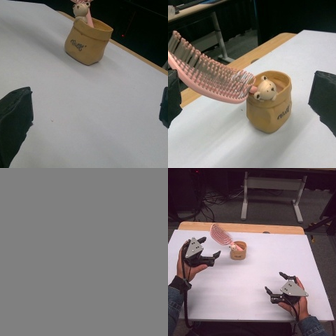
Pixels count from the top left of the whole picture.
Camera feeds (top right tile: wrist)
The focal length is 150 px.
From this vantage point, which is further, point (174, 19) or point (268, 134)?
point (174, 19)

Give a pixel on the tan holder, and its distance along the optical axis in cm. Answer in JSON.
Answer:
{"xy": [268, 106], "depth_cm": 23.2}

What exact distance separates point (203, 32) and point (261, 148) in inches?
69.00

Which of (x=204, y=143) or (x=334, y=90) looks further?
(x=204, y=143)

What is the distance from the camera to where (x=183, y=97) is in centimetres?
41.5

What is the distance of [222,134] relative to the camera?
0.277 metres

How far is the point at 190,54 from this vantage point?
0.493ft

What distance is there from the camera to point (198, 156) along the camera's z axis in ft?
0.810

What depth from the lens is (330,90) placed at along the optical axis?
0.086 meters

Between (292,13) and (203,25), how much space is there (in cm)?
97.5

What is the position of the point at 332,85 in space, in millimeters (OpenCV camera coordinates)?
(42, 1, 85)

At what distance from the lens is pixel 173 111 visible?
0.274 ft

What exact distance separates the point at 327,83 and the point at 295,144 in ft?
0.615

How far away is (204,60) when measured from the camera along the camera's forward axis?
0.161m

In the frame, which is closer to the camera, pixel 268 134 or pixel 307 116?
pixel 268 134

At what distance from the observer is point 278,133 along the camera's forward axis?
26.6 centimetres

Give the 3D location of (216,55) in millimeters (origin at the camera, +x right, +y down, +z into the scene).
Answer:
(-487, -389, 2041)

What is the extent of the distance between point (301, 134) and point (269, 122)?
59 millimetres
